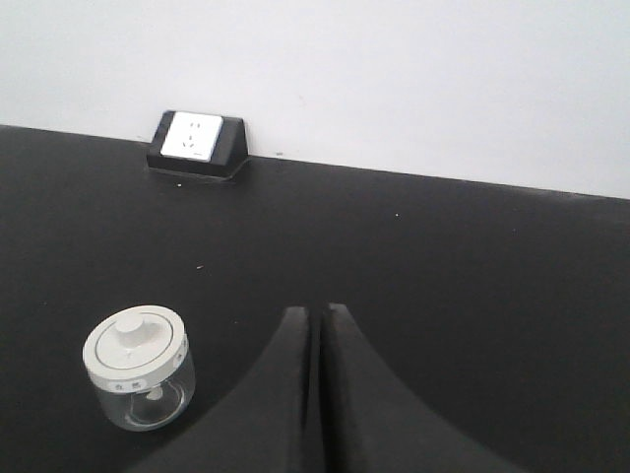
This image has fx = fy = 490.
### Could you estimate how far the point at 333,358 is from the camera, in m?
approx. 0.096 m

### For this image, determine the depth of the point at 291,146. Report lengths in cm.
approx. 85.6 cm

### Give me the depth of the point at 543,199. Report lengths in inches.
approx. 29.4 in

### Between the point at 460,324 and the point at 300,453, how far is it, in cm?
approx. 50.1 cm

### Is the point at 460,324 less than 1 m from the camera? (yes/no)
yes

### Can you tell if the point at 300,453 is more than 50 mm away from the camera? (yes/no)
yes

